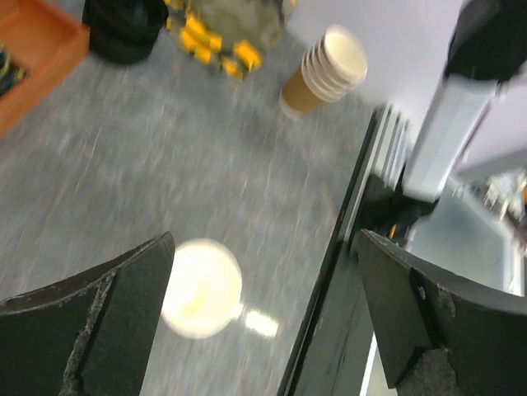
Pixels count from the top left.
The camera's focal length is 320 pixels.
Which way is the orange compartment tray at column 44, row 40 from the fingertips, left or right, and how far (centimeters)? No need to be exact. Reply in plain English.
The left/right gap between the gripper fingers and the orange compartment tray at column 44, row 40 measures 28 cm to the left.

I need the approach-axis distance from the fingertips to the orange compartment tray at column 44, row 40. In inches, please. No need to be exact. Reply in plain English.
In the pointing direction, the distance still to close between the jaws and the orange compartment tray at column 44, row 40 is 13 in.

